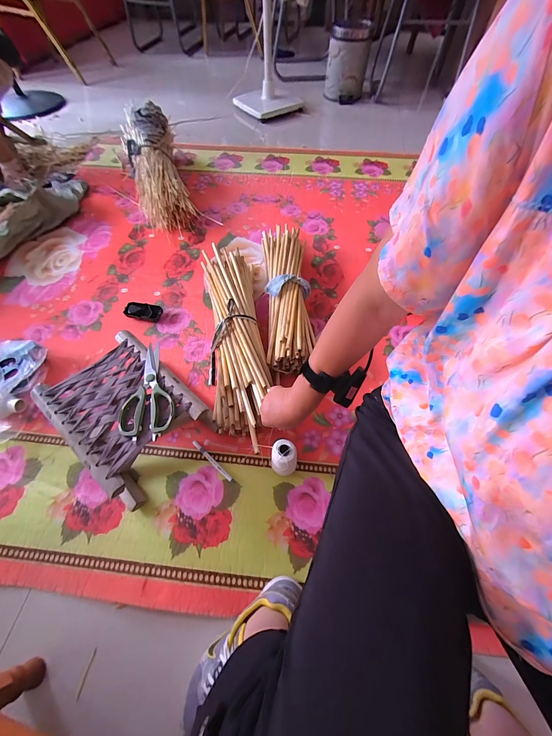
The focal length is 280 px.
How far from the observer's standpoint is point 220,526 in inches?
22.98

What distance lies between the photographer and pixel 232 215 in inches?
45.54

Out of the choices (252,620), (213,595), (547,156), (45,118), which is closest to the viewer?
(547,156)

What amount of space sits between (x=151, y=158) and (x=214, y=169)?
0.308 meters

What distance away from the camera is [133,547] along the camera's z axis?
56.8cm

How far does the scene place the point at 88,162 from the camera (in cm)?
133.4

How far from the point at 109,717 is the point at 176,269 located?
1.048m

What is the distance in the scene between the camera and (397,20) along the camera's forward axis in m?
1.689

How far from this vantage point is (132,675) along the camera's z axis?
0.488 metres

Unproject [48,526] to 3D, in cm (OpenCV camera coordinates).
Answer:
(-47.5, 33.0, 59.1)

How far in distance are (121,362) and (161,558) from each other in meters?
0.404

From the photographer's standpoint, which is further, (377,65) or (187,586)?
(377,65)

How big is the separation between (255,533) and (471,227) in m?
0.611

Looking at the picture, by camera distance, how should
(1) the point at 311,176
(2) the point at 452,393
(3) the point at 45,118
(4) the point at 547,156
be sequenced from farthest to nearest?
1. (3) the point at 45,118
2. (1) the point at 311,176
3. (2) the point at 452,393
4. (4) the point at 547,156

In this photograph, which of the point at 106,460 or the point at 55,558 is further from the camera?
the point at 55,558

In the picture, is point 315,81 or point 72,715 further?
point 315,81

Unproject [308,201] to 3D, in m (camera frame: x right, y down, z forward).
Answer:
(0.137, -0.698, 1.181)

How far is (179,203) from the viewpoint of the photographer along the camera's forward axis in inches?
40.88

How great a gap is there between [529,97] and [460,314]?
11.6cm

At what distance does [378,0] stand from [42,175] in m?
2.258

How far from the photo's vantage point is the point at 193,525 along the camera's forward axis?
58.4 centimetres

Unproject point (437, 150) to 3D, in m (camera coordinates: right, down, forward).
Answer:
(0.102, -0.138, 0.179)

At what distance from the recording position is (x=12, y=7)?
1588 mm
